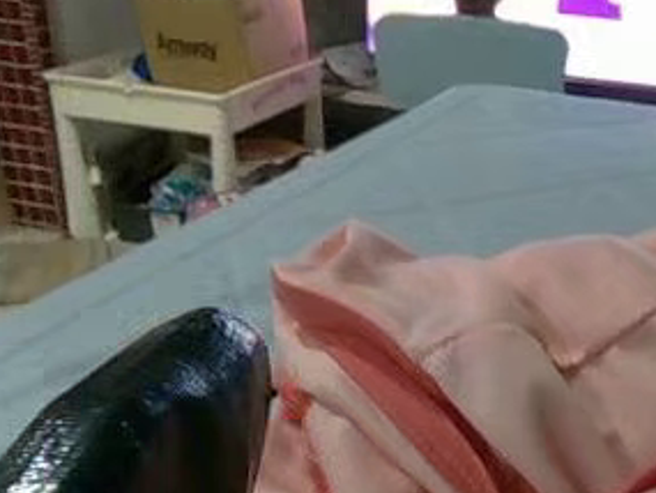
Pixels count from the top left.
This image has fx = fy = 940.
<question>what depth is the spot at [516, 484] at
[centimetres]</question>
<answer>about 16.0 centimetres</answer>
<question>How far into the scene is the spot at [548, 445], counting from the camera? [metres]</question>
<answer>about 0.165 metres</answer>
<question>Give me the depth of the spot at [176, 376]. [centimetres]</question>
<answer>about 8.5 centimetres</answer>
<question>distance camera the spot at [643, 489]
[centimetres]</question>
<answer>about 14.8 centimetres</answer>
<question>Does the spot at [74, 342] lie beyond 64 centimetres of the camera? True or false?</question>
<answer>false</answer>
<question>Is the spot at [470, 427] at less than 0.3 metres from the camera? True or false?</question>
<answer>true</answer>
